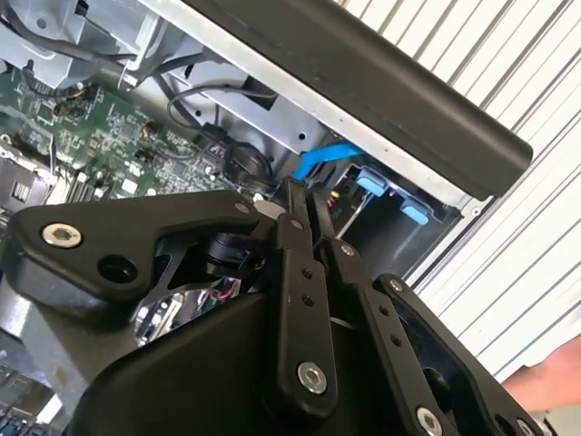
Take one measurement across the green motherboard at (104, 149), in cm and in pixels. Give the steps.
Actual size ≈ 8.9 cm
Edge pixels: (84, 182), (132, 105)
Apparent size = √((132 - 84)² + (182 - 105)²) = 91 px
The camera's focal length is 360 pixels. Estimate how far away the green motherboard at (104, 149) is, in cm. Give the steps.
Depth = focal length · actual size / apparent size = 360 · 8.9 / 91 = 35.2 cm
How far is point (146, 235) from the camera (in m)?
0.082
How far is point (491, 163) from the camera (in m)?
0.183
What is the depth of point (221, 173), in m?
0.351
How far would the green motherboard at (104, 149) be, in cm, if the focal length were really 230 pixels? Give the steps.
Depth = focal length · actual size / apparent size = 230 · 8.9 / 91 = 22.5 cm
